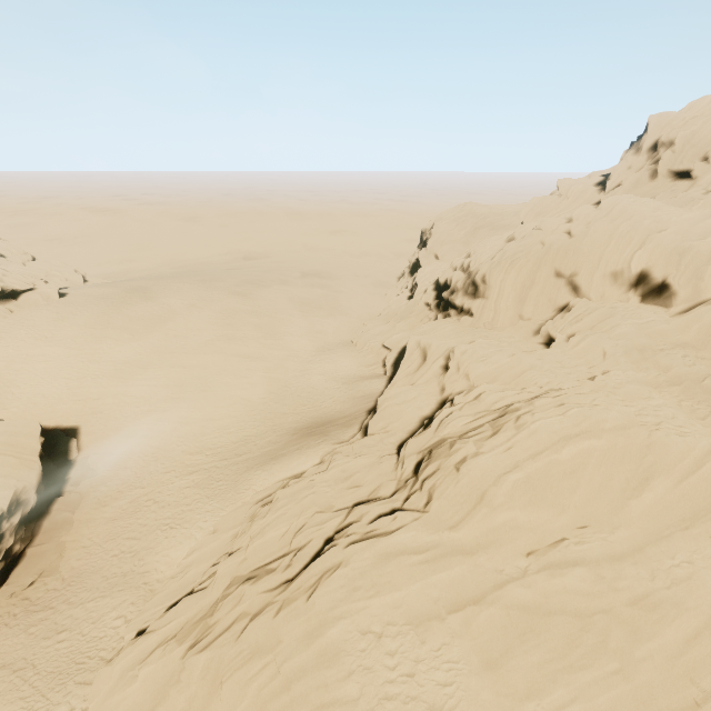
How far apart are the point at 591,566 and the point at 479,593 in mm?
3941

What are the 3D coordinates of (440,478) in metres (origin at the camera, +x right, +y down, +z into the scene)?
(3.37, 4.86, 14.08)

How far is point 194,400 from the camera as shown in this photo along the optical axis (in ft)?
107

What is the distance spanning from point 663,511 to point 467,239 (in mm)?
45922

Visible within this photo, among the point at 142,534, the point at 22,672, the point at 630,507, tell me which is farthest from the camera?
the point at 142,534

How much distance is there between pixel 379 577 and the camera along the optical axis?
479 inches

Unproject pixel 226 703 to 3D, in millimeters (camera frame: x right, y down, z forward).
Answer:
(-4292, 11550, 11789)

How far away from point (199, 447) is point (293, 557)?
17.5 m

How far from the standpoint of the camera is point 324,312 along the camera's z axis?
52312 mm

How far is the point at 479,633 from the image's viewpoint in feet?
37.2

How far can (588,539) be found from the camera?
1266 centimetres

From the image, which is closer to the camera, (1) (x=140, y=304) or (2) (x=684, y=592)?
(2) (x=684, y=592)

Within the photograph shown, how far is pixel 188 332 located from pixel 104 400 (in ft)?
37.5

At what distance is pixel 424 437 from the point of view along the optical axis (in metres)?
18.1

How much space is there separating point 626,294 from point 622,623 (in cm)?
2147

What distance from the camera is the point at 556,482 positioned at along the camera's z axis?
13.0 meters

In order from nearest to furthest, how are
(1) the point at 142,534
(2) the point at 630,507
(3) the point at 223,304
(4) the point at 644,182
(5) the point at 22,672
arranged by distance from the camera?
(2) the point at 630,507, (5) the point at 22,672, (1) the point at 142,534, (4) the point at 644,182, (3) the point at 223,304

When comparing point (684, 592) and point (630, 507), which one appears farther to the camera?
point (630, 507)

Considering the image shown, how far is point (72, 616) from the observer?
62.6ft

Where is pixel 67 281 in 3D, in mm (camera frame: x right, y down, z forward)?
(-45311, -11612, 55875)

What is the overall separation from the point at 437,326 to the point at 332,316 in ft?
72.9

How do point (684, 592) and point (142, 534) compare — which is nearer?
point (684, 592)

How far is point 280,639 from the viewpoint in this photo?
459 inches
